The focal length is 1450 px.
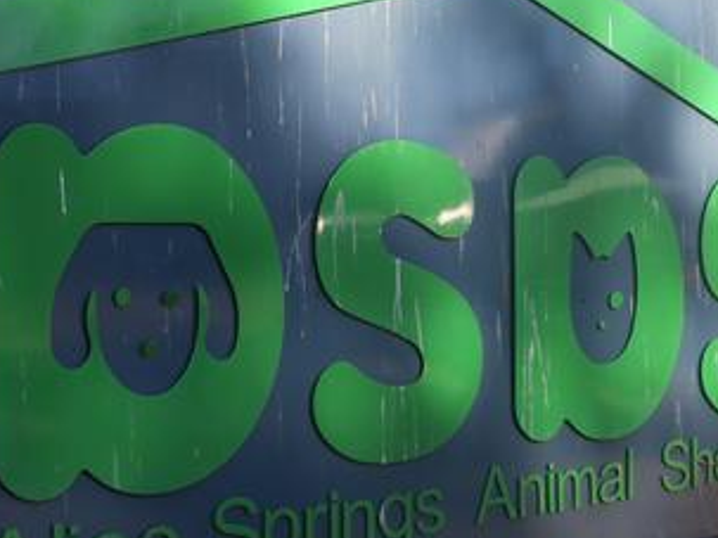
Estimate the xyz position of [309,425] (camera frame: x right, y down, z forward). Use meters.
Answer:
(-0.18, 0.57, 5.26)

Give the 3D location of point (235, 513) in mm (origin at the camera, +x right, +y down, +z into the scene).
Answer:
(-426, 846, 5051)

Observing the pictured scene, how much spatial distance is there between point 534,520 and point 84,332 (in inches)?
88.5

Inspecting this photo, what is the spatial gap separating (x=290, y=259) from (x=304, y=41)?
0.79 m

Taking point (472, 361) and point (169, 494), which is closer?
point (169, 494)

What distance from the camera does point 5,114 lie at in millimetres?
4514

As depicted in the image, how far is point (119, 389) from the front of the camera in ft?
15.6

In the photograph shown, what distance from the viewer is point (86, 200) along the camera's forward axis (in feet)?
15.3

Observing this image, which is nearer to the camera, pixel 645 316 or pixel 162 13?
pixel 162 13

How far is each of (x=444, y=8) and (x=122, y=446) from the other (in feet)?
7.11

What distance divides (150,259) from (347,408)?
39.7 inches

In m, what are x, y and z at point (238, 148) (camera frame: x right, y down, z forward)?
(-0.42, -0.42, 5.07)

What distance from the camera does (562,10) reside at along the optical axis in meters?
6.13

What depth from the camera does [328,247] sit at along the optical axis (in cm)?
532

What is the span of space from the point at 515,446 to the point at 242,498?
4.42ft

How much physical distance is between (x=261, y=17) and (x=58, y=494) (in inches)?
70.1

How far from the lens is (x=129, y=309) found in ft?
15.7

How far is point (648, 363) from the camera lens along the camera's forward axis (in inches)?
253

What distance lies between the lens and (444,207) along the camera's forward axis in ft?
18.6

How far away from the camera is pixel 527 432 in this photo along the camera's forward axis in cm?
595

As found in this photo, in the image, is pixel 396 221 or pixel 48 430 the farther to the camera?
pixel 396 221
